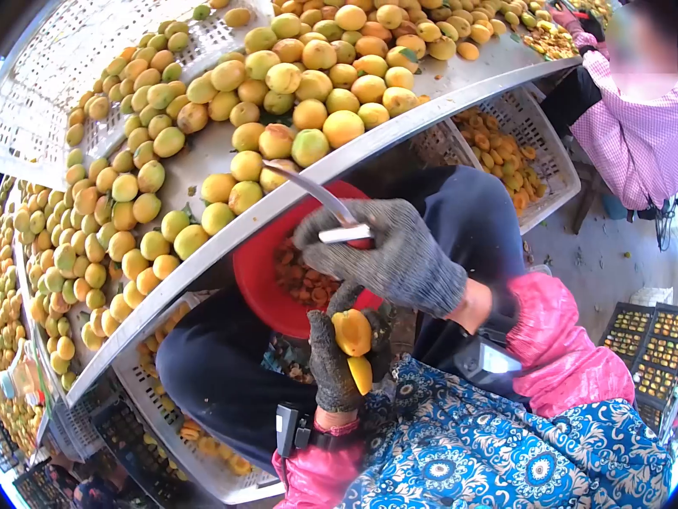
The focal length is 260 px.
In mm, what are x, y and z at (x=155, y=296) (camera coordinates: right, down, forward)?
(-234, 49, 271)

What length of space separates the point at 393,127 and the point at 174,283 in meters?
0.324

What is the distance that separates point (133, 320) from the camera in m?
0.268

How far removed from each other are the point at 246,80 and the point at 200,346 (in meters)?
0.357

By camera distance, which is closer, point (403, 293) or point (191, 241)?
point (403, 293)

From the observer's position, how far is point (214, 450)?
1.659 ft

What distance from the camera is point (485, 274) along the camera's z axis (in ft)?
0.867

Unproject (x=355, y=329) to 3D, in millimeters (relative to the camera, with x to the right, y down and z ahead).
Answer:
(17, 77, 262)

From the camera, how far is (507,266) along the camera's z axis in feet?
0.828

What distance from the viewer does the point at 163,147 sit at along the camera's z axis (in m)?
0.302

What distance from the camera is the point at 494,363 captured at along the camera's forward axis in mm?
172

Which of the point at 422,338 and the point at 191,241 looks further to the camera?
the point at 422,338

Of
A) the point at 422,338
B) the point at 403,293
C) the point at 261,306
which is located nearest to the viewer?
the point at 403,293

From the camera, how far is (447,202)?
0.281 meters

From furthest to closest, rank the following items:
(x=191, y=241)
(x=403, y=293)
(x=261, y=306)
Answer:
(x=261, y=306), (x=191, y=241), (x=403, y=293)

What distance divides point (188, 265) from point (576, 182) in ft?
2.861

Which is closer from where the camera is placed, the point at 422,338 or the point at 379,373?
the point at 379,373

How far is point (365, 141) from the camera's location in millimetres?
282

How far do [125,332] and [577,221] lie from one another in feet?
4.362

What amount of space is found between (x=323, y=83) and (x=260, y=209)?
0.191 metres

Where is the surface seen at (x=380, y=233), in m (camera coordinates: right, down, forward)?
(0.029, -0.015, 0.181)

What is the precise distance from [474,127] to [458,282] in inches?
27.37

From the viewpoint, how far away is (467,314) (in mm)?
197
